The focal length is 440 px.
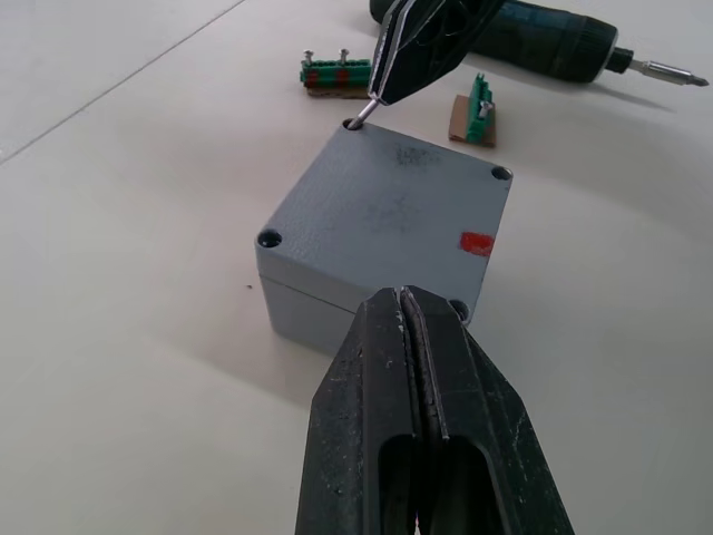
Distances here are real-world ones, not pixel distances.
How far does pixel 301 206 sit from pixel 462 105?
0.580 ft

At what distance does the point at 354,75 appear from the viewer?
0.896 ft

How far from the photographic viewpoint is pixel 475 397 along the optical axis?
2.43 inches

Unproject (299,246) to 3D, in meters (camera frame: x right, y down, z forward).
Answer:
(-0.018, -0.006, 0.136)

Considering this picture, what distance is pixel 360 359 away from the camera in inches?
2.76

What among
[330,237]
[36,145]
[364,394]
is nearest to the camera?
[364,394]

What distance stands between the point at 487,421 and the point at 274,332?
0.133 meters

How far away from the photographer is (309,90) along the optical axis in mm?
278

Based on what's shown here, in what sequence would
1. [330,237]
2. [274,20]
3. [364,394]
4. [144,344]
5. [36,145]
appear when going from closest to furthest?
[364,394], [330,237], [144,344], [36,145], [274,20]

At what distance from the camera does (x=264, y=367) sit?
0.172 meters

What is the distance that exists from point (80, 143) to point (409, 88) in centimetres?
18.8

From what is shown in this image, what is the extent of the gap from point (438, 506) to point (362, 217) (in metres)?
0.098

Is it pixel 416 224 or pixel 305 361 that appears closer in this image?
pixel 416 224

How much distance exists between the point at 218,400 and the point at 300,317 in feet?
0.145

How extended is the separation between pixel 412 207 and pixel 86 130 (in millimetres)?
208

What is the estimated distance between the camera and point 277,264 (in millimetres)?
138

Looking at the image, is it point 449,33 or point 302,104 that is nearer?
point 449,33

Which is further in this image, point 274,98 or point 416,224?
point 274,98

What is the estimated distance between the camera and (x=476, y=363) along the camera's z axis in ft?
0.223

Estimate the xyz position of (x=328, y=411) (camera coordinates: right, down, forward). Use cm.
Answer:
(-0.4, 2.1, 6.3)

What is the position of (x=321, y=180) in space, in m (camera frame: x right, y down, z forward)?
(-0.013, -0.030, 0.154)

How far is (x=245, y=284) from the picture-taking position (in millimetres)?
194

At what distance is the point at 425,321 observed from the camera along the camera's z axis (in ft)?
0.245
